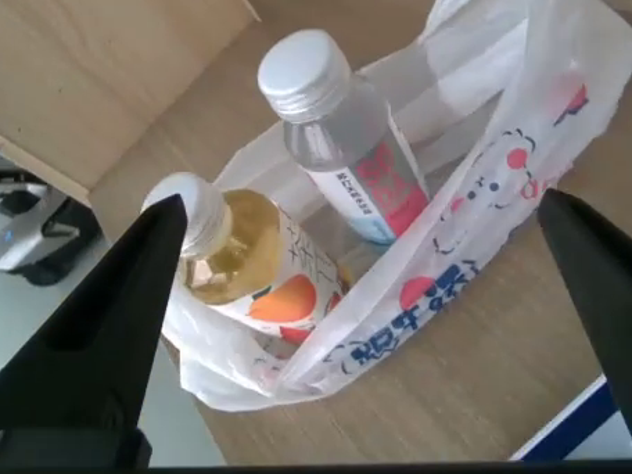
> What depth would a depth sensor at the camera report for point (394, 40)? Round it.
19 in
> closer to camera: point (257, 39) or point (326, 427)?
Point (326, 427)
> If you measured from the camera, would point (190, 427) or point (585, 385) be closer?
Point (585, 385)
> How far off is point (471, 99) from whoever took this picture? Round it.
14 in
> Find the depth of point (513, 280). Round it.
12 in
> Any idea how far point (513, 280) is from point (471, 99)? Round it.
6 in
